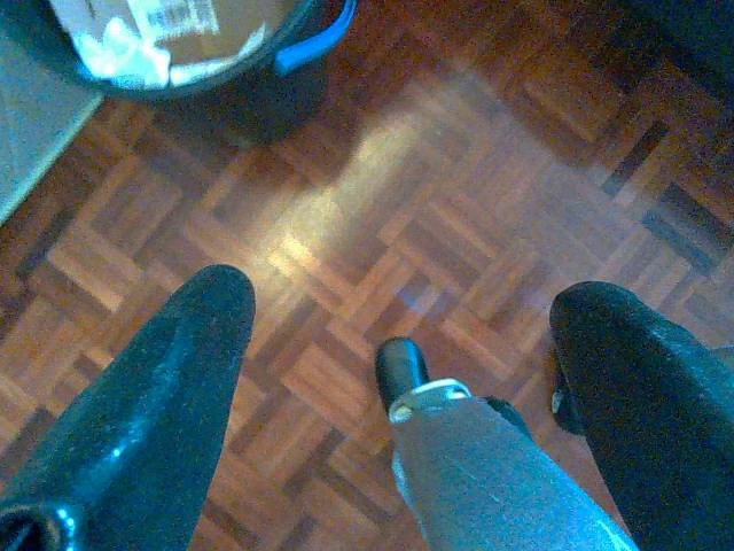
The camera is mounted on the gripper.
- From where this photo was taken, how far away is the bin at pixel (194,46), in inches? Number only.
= 19.9
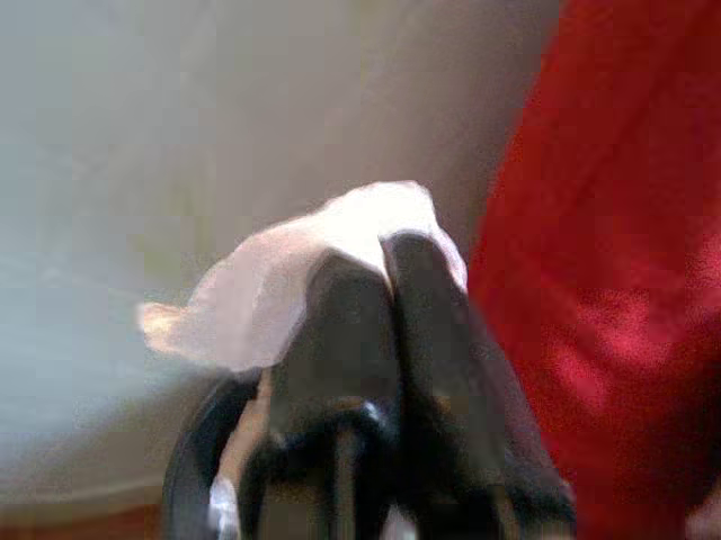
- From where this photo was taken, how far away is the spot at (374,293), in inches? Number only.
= 2.6
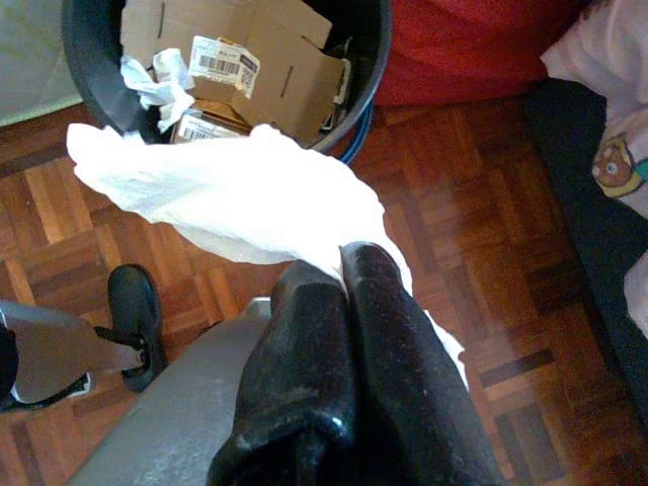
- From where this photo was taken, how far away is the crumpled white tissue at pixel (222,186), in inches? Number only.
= 3.6
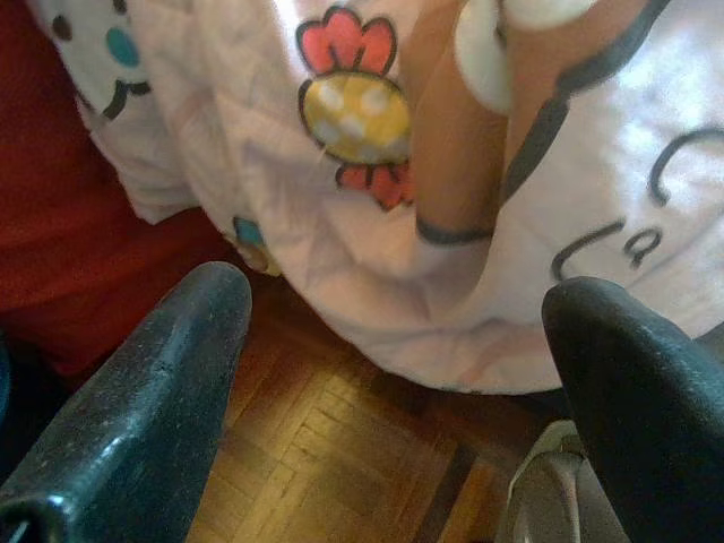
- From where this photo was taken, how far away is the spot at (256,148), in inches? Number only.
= 11.9
